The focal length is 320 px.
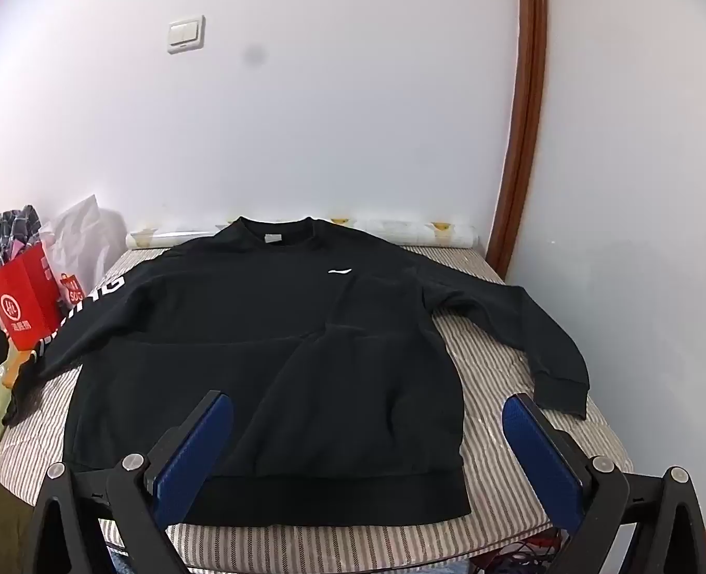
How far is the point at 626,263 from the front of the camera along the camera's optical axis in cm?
45.6

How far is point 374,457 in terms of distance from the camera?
29.4cm

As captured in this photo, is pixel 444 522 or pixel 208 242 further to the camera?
pixel 208 242

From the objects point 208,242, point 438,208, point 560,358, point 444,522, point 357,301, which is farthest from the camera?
point 438,208

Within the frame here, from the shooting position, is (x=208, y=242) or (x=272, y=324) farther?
(x=208, y=242)

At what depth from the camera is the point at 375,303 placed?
531mm

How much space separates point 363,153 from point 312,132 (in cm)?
13.2

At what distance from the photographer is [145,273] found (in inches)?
22.93

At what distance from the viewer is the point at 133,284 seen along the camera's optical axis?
560mm

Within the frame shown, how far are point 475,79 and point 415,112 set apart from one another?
0.621 ft

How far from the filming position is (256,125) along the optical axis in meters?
0.652

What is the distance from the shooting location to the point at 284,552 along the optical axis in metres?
0.213

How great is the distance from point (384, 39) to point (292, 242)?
1.751ft

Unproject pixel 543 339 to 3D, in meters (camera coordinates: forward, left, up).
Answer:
(0.451, -0.308, -0.082)

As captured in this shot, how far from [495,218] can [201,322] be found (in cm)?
77.5

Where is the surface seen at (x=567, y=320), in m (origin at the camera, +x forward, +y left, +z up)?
(0.625, -0.501, -0.073)

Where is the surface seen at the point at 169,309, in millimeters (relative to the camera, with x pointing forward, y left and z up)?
(501, 326, -37)

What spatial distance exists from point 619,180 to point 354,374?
63.4 centimetres

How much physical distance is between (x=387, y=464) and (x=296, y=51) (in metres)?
0.785

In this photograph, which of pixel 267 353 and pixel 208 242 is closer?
pixel 267 353

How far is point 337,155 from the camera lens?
713 millimetres

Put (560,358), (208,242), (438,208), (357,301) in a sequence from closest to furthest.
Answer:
(560,358), (357,301), (208,242), (438,208)

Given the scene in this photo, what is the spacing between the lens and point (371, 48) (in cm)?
58.6
